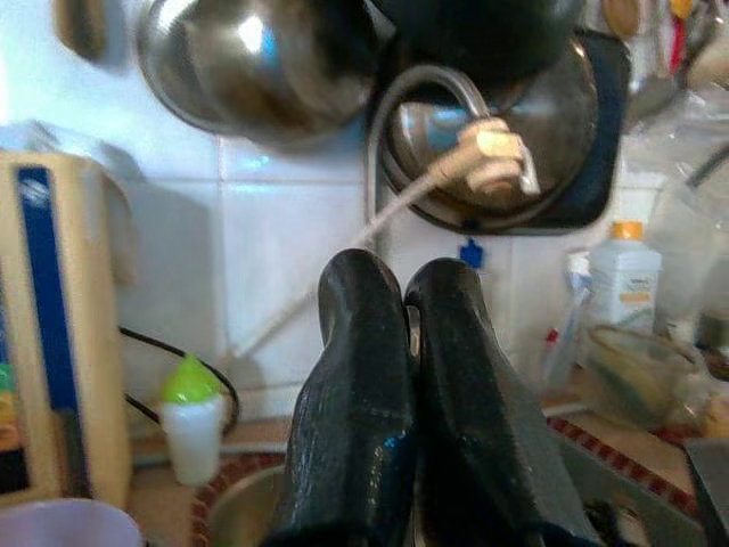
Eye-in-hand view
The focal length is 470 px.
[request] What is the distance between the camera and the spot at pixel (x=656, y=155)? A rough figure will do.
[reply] 68 cm
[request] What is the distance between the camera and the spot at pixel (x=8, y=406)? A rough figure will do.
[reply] 29 cm
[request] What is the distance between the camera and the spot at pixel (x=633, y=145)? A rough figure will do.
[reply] 67 cm
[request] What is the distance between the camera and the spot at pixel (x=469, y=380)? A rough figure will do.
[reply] 6 cm
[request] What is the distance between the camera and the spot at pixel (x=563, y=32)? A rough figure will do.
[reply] 41 cm
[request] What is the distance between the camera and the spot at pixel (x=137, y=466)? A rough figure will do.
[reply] 43 cm
